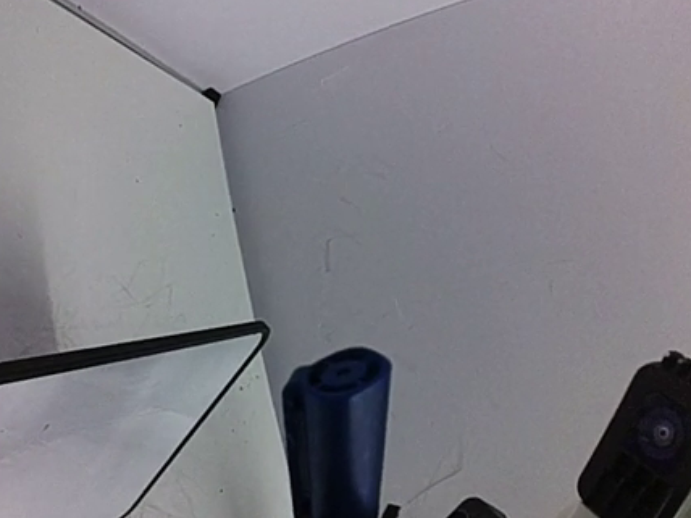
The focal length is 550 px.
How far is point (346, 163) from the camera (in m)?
0.754
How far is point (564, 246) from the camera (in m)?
0.648
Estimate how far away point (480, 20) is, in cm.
71.7
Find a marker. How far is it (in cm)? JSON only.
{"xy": [336, 397], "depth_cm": 7.4}
